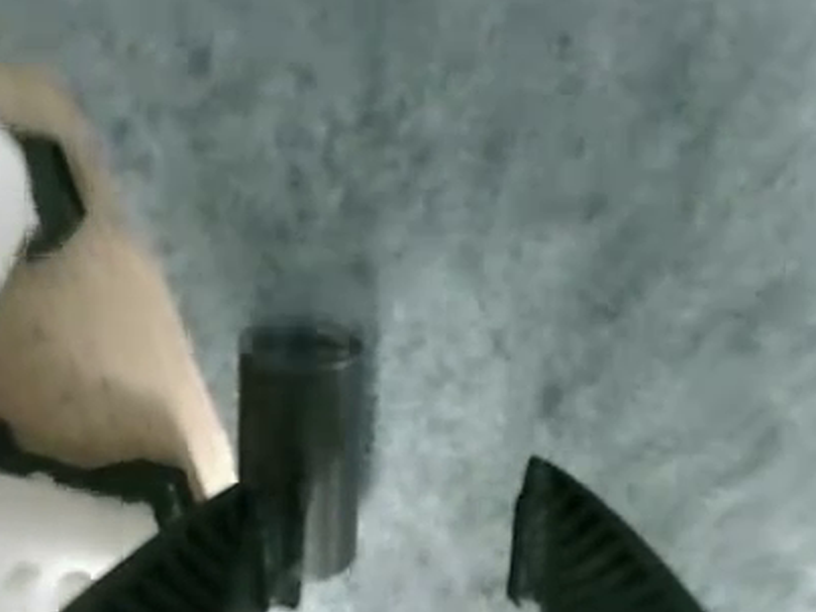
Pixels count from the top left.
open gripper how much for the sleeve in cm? 1.9 cm
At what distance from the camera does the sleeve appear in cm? 12.7 cm
